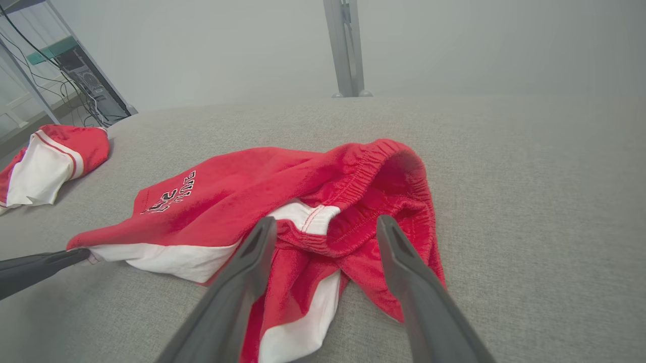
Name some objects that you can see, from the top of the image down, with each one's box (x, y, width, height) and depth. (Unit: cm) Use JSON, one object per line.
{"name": "black computer tower", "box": [55, 45, 76, 80], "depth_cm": 138.6}
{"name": "red and white cloth", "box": [68, 140, 376, 223], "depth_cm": 15.9}

